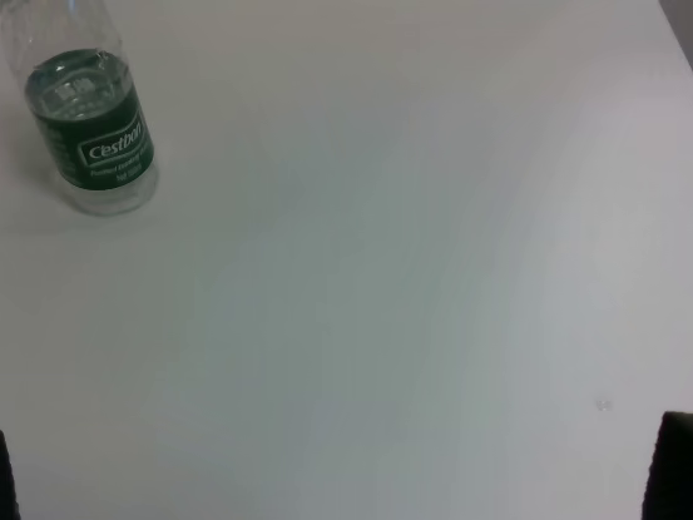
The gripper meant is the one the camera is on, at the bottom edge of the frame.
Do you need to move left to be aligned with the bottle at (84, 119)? Yep.
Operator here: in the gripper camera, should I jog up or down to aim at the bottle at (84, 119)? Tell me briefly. Up in the wrist-cam view.
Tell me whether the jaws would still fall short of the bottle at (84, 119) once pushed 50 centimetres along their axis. Nope.
